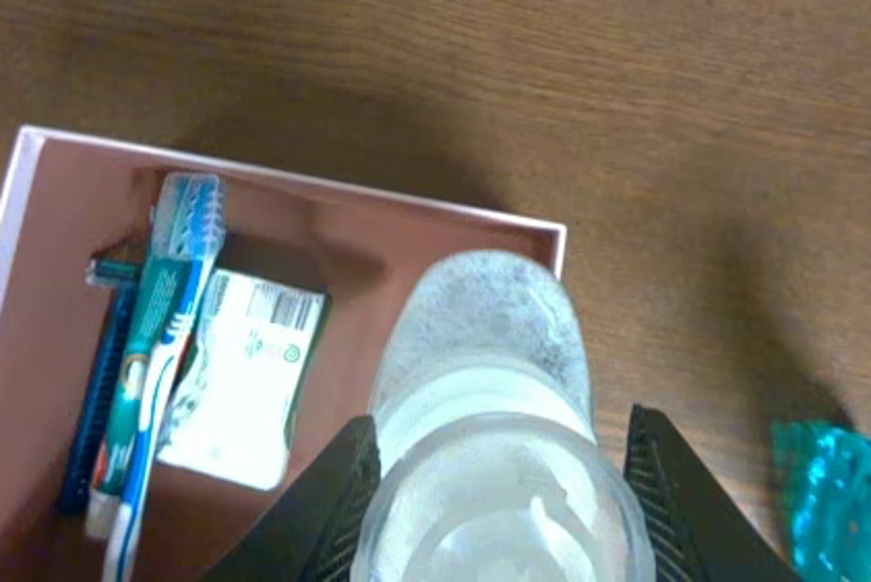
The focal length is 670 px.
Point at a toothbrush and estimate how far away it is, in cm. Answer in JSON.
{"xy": [189, 241], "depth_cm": 27.3}
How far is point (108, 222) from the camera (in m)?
0.29
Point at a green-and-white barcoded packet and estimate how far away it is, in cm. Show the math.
Pixel: (226, 438)
Edges: (217, 476), (268, 279)
Span in pixels = sqrt((268 - 217)^2 + (476 - 279)^2) = 203 px
Physical span ≈ 8.4 cm
Distance from the camera = focal length * physical span / span in pixels = 670 * 8.4 / 203 = 27.7 cm
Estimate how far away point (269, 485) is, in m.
0.28
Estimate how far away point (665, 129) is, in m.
0.34
